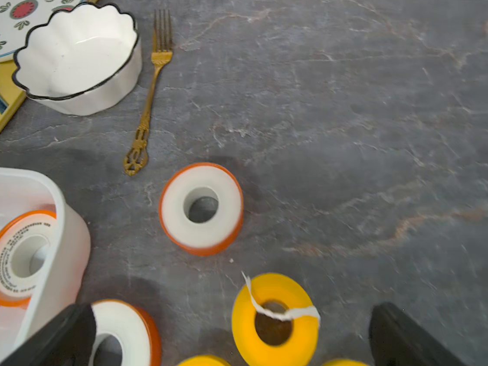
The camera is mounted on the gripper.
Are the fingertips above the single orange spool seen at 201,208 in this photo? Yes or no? no
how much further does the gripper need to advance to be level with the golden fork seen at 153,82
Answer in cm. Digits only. 27.3
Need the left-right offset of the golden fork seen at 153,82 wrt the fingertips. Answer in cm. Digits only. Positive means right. -9.2
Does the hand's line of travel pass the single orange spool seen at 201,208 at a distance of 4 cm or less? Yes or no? no
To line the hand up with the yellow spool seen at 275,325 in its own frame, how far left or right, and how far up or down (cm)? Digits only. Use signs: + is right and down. +3.2, +11.8
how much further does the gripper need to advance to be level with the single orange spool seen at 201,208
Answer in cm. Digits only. 15.6
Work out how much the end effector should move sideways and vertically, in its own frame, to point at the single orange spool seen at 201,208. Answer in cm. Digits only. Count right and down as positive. -2.9, +7.6
